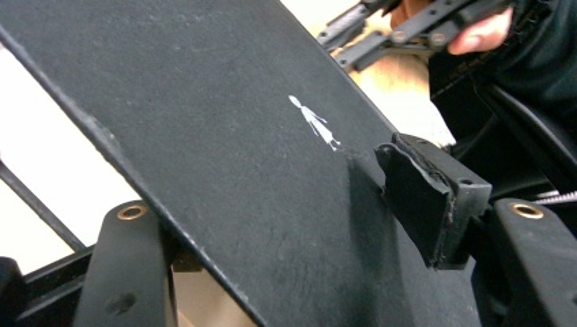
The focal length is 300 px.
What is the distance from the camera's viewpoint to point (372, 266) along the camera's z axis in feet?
0.294

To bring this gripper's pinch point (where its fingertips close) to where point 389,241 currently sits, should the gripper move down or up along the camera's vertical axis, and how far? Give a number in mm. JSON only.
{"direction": "down", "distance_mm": 19}

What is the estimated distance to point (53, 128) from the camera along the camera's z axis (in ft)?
0.384

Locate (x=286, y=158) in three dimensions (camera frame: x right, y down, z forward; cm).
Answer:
(-0.1, -0.2, 9.0)

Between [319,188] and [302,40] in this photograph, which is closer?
[319,188]

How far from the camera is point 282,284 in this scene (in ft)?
0.228

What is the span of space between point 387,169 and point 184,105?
6.8cm

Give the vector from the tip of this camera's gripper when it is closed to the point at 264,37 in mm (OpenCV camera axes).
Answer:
(-19, -59, 6)

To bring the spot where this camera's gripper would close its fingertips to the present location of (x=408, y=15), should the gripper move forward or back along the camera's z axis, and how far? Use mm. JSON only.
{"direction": "forward", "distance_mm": 86}

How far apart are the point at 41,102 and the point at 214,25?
8.0cm

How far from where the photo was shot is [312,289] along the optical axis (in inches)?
2.89

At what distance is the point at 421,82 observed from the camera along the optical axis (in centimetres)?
28.8

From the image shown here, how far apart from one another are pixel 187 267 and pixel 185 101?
1.70 inches

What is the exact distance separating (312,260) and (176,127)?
49mm

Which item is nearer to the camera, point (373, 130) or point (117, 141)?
point (117, 141)

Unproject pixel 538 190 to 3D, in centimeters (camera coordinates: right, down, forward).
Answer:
(30.7, 3.2, 36.1)

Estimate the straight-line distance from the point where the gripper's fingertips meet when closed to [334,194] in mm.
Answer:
19

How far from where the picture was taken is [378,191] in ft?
0.373

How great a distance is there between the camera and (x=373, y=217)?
0.102 m

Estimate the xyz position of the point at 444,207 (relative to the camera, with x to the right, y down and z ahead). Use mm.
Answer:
(39, 11, 74)

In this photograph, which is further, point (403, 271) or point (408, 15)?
point (408, 15)

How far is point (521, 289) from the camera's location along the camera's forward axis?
0.170 ft

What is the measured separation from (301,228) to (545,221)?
0.055 m

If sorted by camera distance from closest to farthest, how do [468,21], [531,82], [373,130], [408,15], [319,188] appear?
1. [319,188]
2. [373,130]
3. [468,21]
4. [408,15]
5. [531,82]

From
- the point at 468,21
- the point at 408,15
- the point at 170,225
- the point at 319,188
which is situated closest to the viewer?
the point at 170,225

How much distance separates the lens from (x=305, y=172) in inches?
3.64

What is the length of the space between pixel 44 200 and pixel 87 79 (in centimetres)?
6.8
